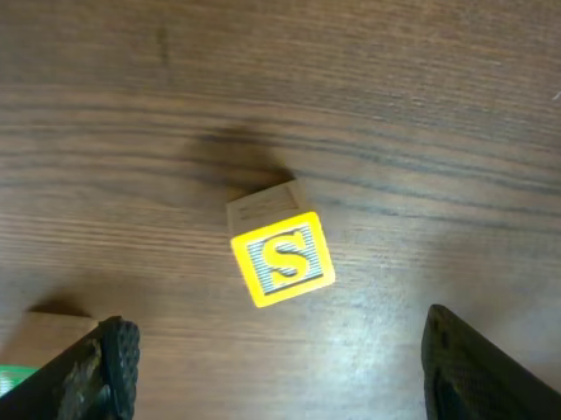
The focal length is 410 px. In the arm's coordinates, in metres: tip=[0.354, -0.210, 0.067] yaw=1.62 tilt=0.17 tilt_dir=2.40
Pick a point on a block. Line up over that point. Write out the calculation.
Block: at (274, 223)
Where the gripper would land: (246, 249)
Gap right in the picture ≈ 0.010 m
Gap up in the picture ≈ 0.008 m
Picture right, in the arm's axes = (cos(yaw), sin(yaw)) = (cos(1.62), sin(1.62)) = (-0.049, 0.999)
Picture up, in the arm's axes = (-sin(yaw), cos(yaw)) = (-0.999, -0.049)
Move = gap right × picture right + gap up × picture up = 0.010 × (-0.049, 0.999) + 0.008 × (-0.999, -0.049) = (-0.008, 0.010) m
Target = tip + move = (0.354, -0.210) + (-0.008, 0.010) = (0.346, -0.200) m
Length of the move = √((-0.008)² + 0.010²) = 0.013 m
Lined up before moving (within 0.02 m)? 0.013 < 0.02, so yes
